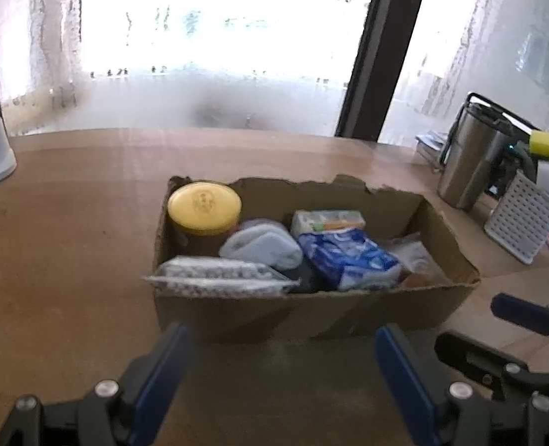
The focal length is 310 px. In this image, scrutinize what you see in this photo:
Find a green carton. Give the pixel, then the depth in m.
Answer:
(328, 221), 0.266 m

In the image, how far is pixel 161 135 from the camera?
459 millimetres

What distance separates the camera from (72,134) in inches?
16.99

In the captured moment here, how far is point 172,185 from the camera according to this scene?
241 millimetres

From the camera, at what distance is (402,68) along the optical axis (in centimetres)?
49.5

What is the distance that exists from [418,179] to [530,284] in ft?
0.849

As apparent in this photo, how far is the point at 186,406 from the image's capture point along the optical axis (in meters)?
0.172

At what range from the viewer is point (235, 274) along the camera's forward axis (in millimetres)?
178

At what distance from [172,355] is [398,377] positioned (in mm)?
77

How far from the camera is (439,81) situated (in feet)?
1.734

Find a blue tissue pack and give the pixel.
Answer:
(348, 257)

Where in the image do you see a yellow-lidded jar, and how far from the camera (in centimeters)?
[204, 205], 22.8 centimeters

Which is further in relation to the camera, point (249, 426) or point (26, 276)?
point (26, 276)

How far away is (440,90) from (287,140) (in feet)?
1.188

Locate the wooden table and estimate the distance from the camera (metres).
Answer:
(34, 277), 0.219 metres

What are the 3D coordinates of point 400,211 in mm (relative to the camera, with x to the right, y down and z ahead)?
(134, -14, 307)

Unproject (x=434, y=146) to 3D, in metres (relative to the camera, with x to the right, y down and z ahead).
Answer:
(0.312, -0.157, 0.533)

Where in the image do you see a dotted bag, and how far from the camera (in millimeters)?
(218, 277), 177 millimeters

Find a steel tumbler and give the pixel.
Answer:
[470, 162]

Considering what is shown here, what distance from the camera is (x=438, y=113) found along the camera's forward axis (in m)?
0.580

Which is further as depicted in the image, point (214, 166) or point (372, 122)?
point (372, 122)

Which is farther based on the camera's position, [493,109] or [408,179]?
[408,179]

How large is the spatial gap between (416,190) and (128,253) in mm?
421
